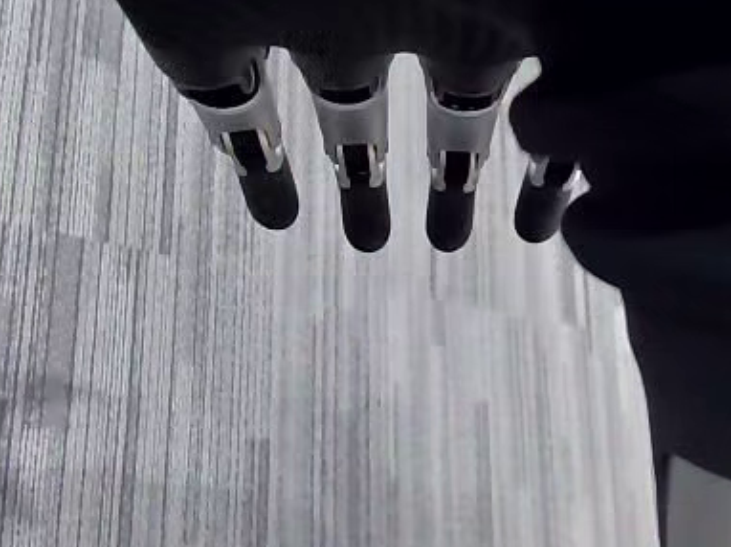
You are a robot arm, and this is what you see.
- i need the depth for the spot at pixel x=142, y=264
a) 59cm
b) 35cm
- a)
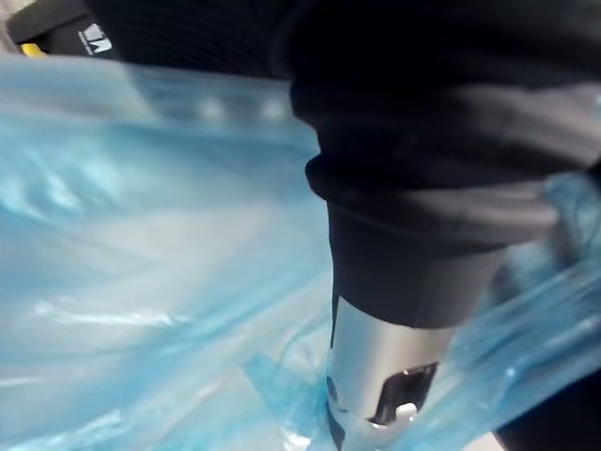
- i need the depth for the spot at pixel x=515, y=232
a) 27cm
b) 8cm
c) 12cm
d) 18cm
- c)
